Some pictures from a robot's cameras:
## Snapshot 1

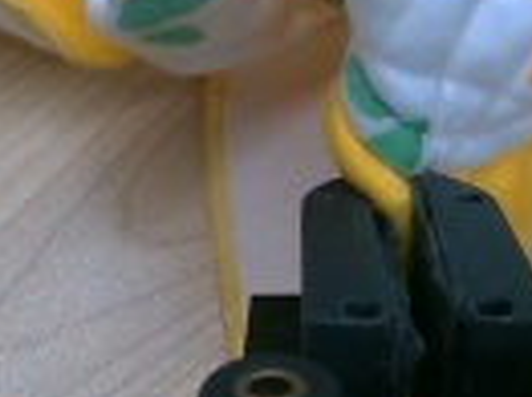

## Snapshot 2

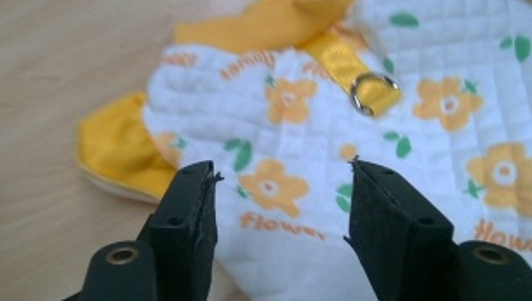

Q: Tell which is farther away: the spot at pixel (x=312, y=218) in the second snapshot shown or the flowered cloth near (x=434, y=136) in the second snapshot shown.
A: The flowered cloth near (x=434, y=136) in the second snapshot shown.
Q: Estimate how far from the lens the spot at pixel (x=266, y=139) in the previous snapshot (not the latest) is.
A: Approx. 15.2 centimetres.
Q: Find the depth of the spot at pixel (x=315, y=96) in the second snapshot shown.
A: Approx. 17.9 centimetres.
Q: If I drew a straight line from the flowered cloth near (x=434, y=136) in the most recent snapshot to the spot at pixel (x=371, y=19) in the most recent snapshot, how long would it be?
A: Approx. 6.4 centimetres.
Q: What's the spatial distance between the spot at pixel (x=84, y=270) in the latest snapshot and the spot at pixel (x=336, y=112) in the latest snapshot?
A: Approx. 12.8 centimetres.
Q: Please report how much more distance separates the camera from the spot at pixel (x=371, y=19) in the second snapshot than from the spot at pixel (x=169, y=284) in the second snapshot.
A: Approx. 11.7 centimetres.
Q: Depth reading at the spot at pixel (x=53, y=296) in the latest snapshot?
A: Approx. 14.2 centimetres.
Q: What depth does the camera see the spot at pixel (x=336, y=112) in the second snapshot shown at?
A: Approx. 17.6 centimetres.
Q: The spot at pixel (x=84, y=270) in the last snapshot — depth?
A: Approx. 14.8 centimetres.
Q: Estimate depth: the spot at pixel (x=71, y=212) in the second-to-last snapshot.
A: Approx. 14.2 centimetres.
